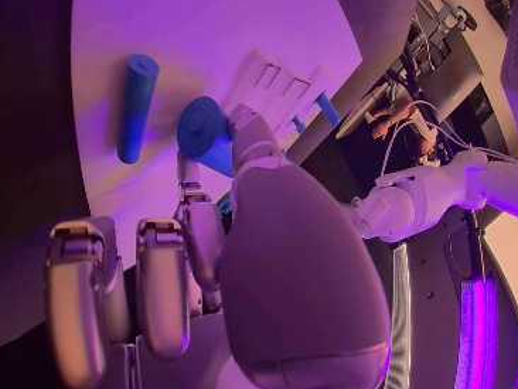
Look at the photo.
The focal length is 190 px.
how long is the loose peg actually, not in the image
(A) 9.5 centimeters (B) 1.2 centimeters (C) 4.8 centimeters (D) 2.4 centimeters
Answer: (C)
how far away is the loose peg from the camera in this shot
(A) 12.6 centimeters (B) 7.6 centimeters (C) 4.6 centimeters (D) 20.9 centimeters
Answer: (B)
